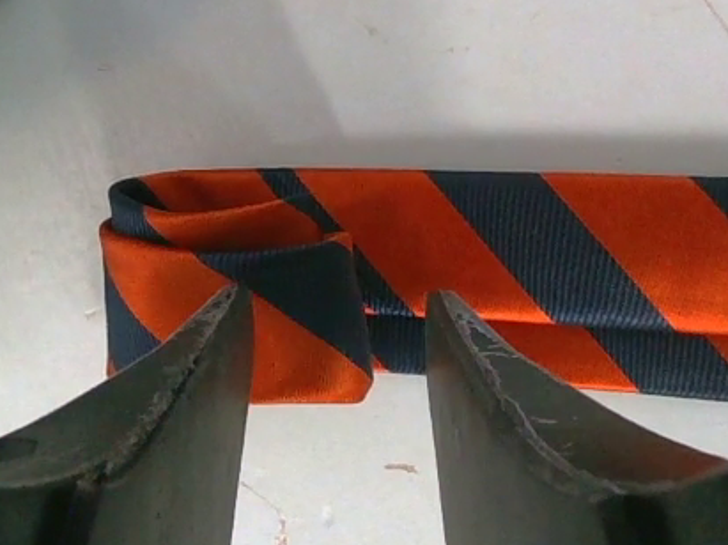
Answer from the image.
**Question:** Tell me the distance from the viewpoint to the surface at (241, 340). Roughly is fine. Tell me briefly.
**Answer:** The depth is 132 mm.

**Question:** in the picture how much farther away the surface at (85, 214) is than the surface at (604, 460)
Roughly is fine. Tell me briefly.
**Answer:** The surface at (85, 214) is 131 mm farther back.

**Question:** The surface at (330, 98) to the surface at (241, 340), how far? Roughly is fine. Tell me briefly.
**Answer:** Roughly 78 mm in a straight line.

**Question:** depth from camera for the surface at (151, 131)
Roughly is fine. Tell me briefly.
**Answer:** It's about 196 mm away.

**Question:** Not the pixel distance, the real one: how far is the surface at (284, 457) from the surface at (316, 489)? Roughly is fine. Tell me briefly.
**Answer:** Somewhere around 11 mm.

